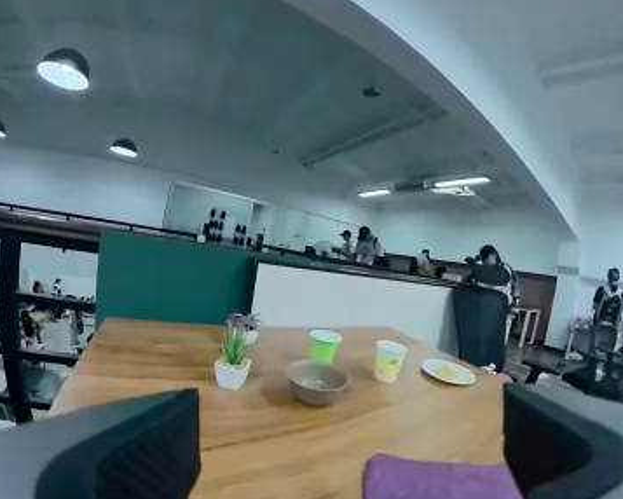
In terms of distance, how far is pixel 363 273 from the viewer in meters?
1.00

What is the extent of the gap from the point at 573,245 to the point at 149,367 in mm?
5809

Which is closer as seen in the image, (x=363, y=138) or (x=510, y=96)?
(x=510, y=96)

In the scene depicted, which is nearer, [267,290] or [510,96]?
[267,290]

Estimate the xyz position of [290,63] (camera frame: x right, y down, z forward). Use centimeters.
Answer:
(-31.9, -227.0, 289.5)

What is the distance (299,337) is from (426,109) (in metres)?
3.55

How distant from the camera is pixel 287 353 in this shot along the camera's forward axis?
0.65 meters

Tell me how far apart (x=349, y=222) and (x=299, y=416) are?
203.74 inches

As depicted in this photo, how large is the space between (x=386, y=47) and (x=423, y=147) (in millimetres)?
3437

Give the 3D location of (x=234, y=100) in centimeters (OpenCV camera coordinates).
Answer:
(-126.2, -235.0, 389.3)

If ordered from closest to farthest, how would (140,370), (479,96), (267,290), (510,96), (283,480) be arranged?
(283,480)
(140,370)
(267,290)
(479,96)
(510,96)

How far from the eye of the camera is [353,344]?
78.2 centimetres

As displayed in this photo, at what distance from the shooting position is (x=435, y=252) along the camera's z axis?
17.198ft

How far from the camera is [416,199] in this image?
5.40 metres

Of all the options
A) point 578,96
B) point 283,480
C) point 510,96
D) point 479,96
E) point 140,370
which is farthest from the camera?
point 578,96

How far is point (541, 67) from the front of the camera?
197.5 centimetres

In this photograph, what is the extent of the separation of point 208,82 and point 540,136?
14.418ft

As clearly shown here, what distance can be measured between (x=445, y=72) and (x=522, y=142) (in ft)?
4.09

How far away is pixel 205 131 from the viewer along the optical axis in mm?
4791

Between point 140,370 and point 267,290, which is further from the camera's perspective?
point 267,290

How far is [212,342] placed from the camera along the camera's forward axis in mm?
627

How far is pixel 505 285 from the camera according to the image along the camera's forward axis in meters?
1.35

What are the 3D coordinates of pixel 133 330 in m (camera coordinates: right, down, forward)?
(-0.448, 0.193, 0.591)
